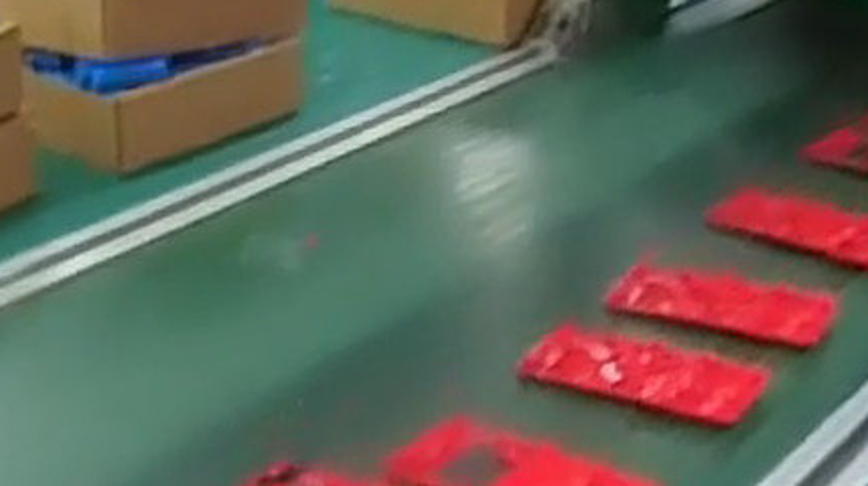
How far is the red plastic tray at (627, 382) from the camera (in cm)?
88.2
